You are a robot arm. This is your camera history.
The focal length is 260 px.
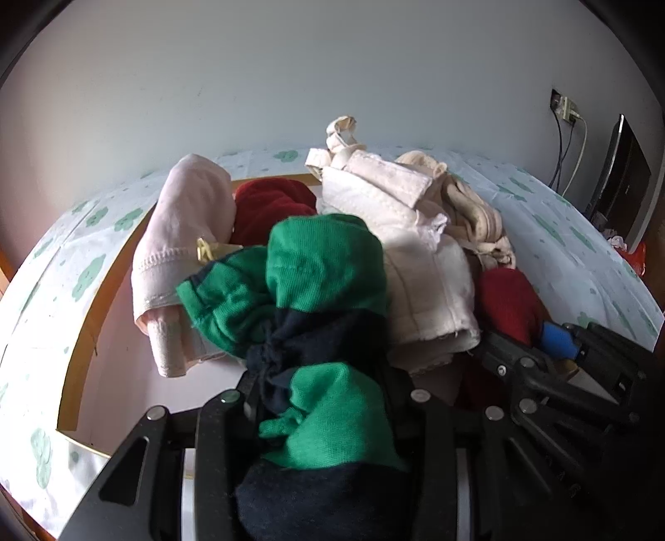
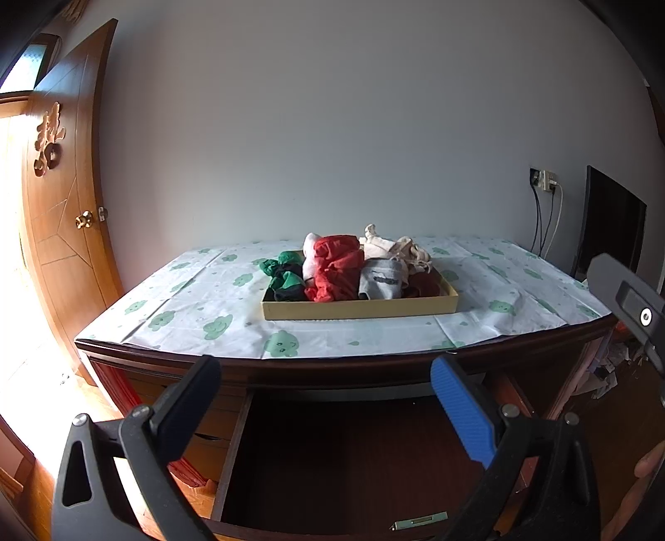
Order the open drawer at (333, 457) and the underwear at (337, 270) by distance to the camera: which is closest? The open drawer is in front.
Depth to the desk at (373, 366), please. 28.9 cm from the camera.
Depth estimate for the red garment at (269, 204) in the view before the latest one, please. Maybe 15.2 cm.
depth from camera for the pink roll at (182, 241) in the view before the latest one It's about 10.4 cm away.
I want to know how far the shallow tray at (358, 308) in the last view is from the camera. About 36.9 cm.
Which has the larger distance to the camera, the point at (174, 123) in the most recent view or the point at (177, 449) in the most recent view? My answer is the point at (174, 123) in the most recent view.
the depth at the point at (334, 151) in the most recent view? The depth is 71.1 cm.
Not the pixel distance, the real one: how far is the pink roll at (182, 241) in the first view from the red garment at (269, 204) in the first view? About 6.5 cm apart.
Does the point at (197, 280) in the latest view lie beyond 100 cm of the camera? nope
